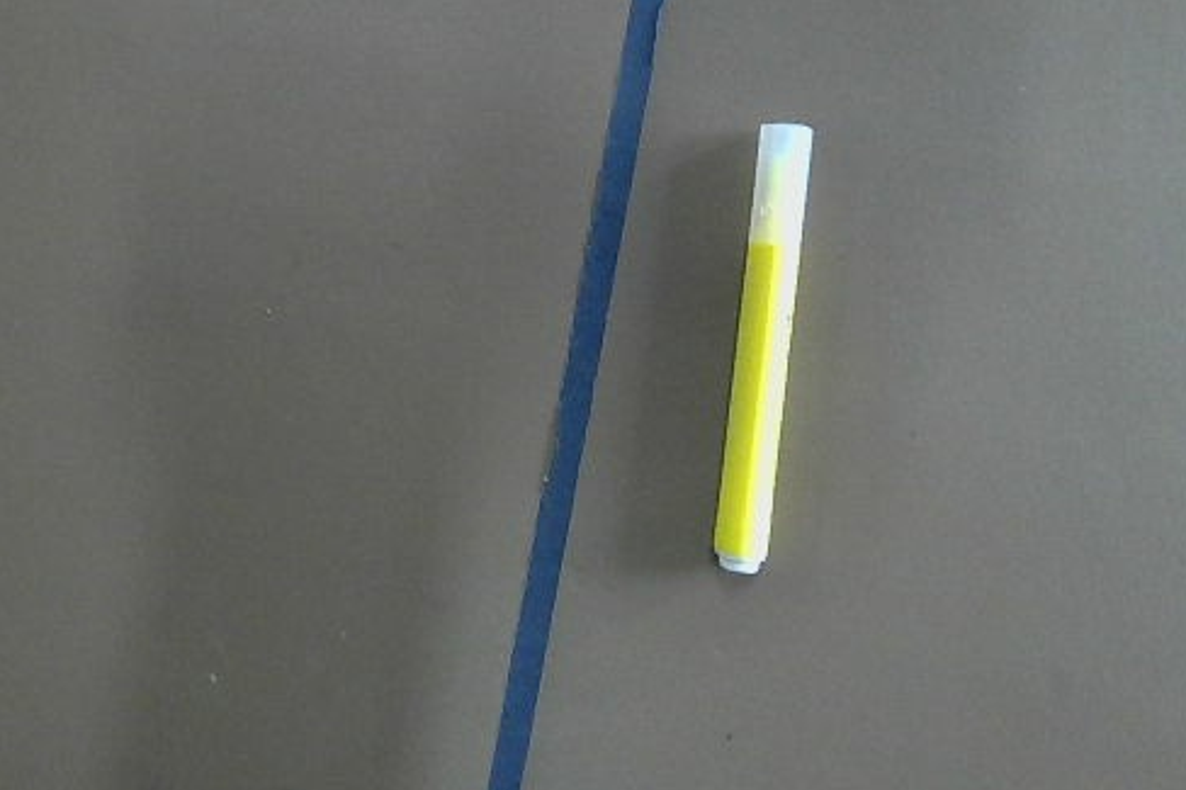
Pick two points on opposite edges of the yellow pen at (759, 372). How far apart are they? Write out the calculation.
Actual size ≈ 13.2 cm
Opposite edges: (738, 572), (786, 125)
Apparent size = √((786 - 738)² + (572 - 125)²) = 450 px
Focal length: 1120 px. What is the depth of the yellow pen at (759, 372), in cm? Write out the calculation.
Distance = focal length · actual size / apparent size = 1120 · 13.2 / 450 = 32.9 cm
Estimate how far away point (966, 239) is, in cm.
33.9
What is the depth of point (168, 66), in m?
0.344
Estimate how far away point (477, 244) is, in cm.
34.3
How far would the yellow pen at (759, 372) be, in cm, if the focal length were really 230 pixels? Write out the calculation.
Distance = focal length · actual size / apparent size = 230 · 13.2 / 450 = 6.7 cm
